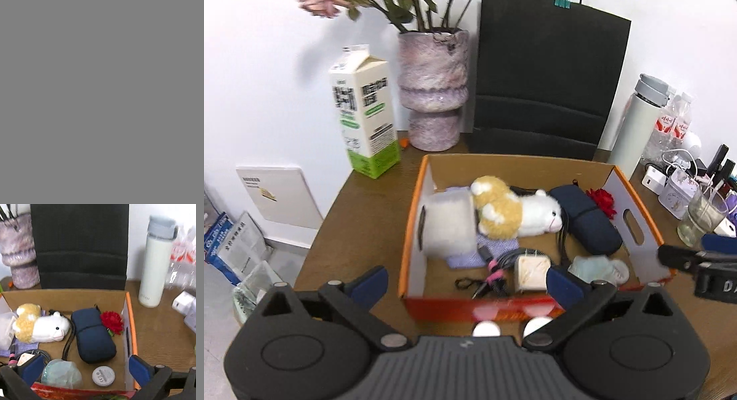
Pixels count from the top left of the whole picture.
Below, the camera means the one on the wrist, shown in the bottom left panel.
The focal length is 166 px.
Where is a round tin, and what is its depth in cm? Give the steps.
Location: (103, 376)
Endpoints: (91, 376), (115, 376)
Apparent size = 115 - 91 = 24 px
Real size ≈ 4.2 cm
Depth = focal length * real size / apparent size = 166 * 4.2 / 24 = 29.1 cm
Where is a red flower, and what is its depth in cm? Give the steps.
Location: (113, 322)
Endpoints: (108, 311), (117, 334)
Apparent size = sqrt((117 - 108)^2 + (334 - 311)^2) = 25 px
Real size ≈ 5.4 cm
Depth = focal length * real size / apparent size = 166 * 5.4 / 25 = 35.9 cm
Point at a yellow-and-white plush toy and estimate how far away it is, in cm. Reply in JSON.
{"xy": [41, 327], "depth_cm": 32.7}
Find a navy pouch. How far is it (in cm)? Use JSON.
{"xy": [93, 336], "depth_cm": 32.2}
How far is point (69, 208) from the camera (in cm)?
33.2
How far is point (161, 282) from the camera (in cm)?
37.6
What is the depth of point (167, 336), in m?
0.354
